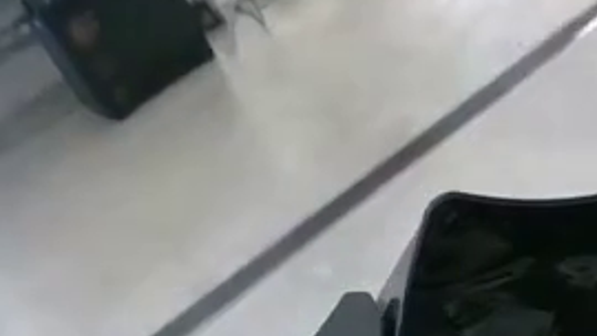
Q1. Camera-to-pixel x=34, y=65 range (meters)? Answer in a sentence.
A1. The camera is separated from pixel x=34, y=65 by 2.94 metres.

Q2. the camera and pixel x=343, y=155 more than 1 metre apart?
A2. yes

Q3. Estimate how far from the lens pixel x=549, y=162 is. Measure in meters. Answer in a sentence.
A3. Pixel x=549, y=162 is at a depth of 1.72 metres.

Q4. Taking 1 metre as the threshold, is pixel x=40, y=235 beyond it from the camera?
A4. yes

